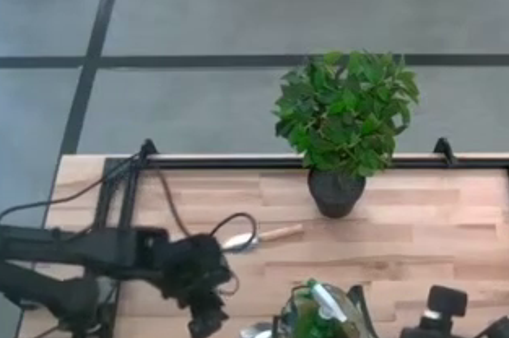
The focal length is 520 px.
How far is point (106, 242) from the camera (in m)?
0.745
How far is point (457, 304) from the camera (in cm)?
77.7
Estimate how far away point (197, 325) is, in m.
0.842
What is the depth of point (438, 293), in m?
0.768
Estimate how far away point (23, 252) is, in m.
0.696
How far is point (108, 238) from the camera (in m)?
0.749
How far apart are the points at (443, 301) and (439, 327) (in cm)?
4.5
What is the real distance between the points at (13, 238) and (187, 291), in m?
0.269
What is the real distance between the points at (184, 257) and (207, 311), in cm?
11.6
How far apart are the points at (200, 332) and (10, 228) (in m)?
0.314
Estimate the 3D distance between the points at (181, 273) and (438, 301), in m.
0.391
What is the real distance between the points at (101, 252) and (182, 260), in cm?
11.5
